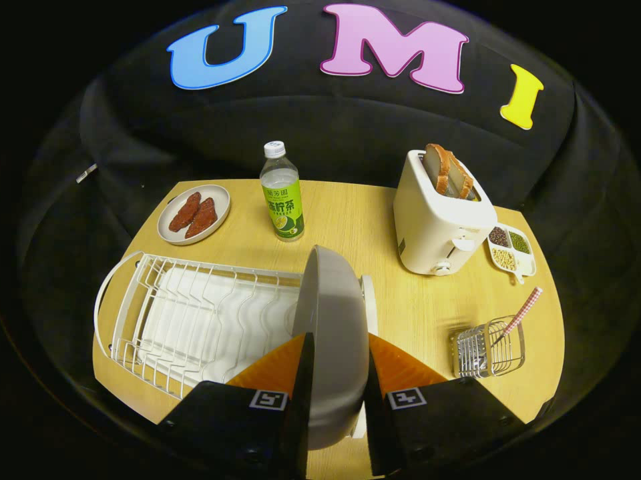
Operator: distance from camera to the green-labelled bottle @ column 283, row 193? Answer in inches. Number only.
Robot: 12.8
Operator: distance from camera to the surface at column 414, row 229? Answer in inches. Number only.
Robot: 12.4
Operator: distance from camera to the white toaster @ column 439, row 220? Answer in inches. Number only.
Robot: 10.1
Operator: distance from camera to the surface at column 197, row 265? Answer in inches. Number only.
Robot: 12.4
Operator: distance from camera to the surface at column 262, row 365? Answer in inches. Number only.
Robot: 3.5
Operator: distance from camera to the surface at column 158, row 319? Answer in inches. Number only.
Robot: 11.9
